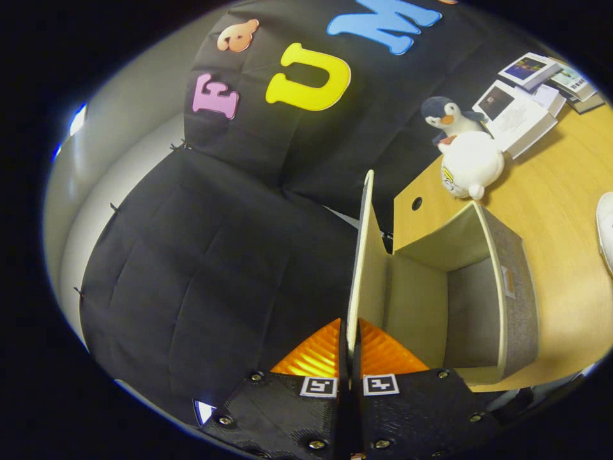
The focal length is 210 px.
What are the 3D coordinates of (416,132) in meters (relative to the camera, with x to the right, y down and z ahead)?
(0.386, -0.431, 0.628)

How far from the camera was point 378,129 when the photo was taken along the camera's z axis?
68.4 cm

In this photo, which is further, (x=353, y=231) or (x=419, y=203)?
(x=353, y=231)

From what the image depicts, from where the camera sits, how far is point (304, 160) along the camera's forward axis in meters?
0.934

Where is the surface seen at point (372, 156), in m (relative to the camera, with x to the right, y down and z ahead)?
(0.263, -0.356, 0.799)

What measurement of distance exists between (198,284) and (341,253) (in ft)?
2.159

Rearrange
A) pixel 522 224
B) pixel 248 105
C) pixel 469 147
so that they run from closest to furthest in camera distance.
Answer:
pixel 522 224 → pixel 469 147 → pixel 248 105

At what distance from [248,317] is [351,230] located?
2.273 feet

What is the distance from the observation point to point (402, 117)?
1.971 ft

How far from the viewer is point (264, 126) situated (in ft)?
2.741

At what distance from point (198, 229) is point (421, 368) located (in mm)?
903

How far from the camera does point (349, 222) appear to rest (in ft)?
3.672

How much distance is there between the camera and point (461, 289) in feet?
0.993

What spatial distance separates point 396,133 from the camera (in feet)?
2.190

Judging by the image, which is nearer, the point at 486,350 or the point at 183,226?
the point at 486,350

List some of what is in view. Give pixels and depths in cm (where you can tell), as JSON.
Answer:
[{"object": "storage box lid", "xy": [363, 256]}, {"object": "plush penguin", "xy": [444, 114], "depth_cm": 34.6}, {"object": "grey fabric storage box", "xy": [511, 287]}, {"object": "wooden table", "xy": [566, 211]}]

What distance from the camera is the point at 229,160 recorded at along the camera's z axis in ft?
3.495

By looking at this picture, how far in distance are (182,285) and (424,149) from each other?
1.090m
